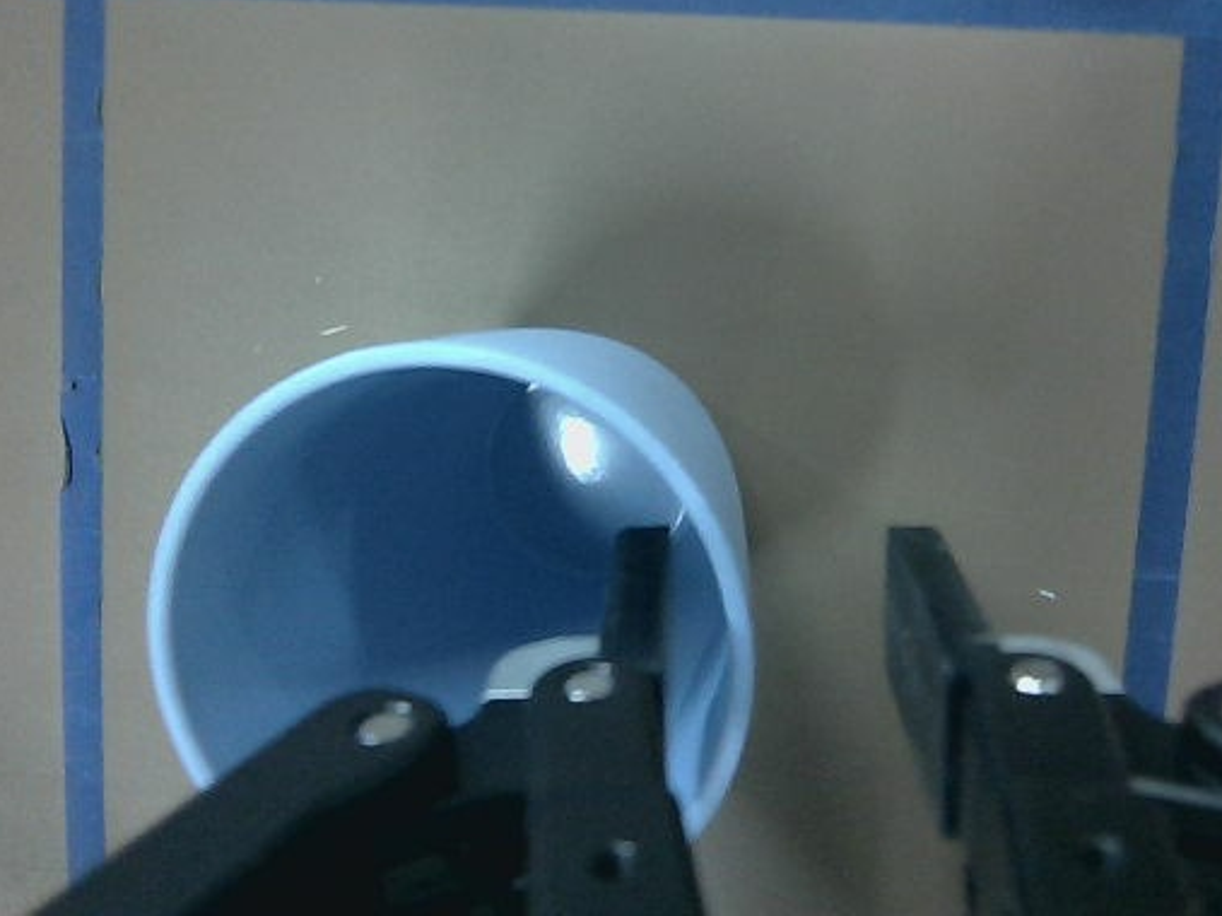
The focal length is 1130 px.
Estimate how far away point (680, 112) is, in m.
0.233
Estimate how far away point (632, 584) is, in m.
0.140
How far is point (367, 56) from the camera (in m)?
0.238
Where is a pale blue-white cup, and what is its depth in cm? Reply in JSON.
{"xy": [401, 519], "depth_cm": 21.1}
